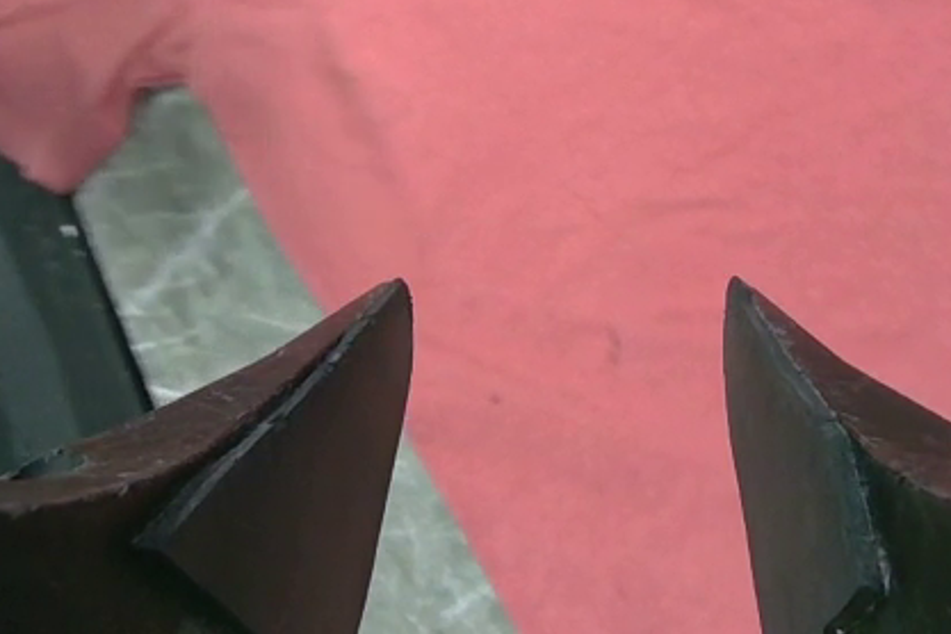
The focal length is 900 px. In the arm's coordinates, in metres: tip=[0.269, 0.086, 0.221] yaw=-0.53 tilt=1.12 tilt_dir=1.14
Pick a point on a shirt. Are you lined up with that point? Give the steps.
Shirt: at (646, 42)
Spot straight below the gripper: (699, 366)
Gap right in the image: about -0.019 m
Gap up in the image: about 0.136 m
Image right, in the arm's axes = (cos(yaw), sin(yaw)) = (cos(-0.53), sin(-0.53)) = (0.863, -0.506)
Image up, in the arm's axes = (-sin(yaw), cos(yaw)) = (0.506, 0.863)
Move = gap right * image right + gap up * image up = -0.019 * (0.863, -0.506) + 0.136 * (0.506, 0.863) = (0.052, 0.127) m
Target = tip + move = (0.269, 0.086) + (0.052, 0.127) = (0.321, 0.213) m
Distance to move = sqrt(0.052^2 + 0.127^2) = 0.137 m
Lined up (within 0.02 m)? 0.137 >= 0.02, so no
